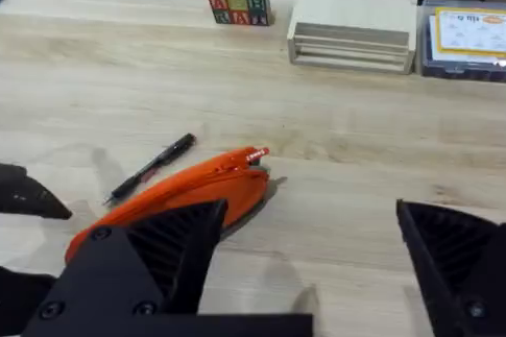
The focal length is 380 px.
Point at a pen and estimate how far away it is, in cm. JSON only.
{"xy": [184, 143], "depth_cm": 52.2}
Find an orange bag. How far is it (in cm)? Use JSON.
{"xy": [225, 177], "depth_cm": 41.3}
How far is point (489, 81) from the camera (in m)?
0.57
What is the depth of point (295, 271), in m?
0.45
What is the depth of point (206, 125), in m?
0.55
